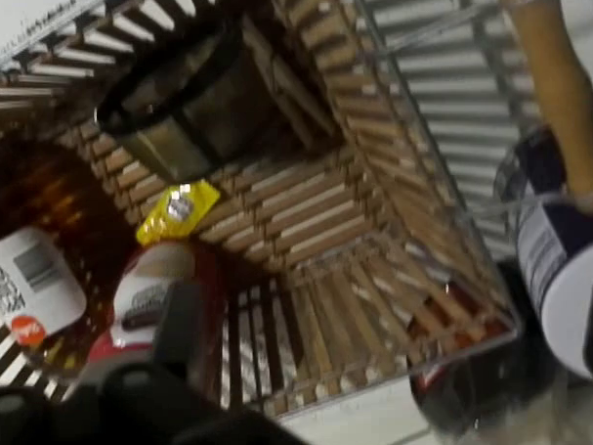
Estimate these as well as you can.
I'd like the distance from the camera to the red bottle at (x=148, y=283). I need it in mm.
Depth: 411 millimeters.
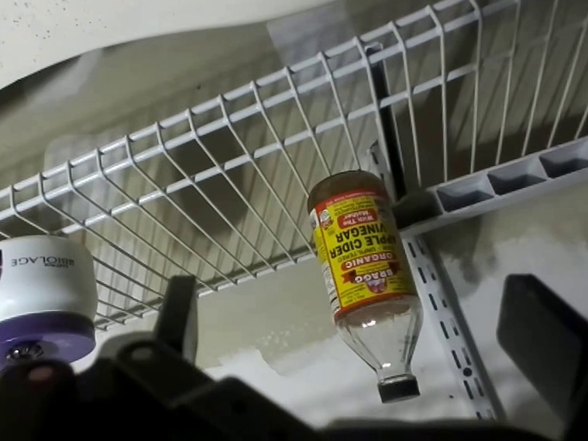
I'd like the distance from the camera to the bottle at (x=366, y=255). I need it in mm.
Depth: 455 millimeters.
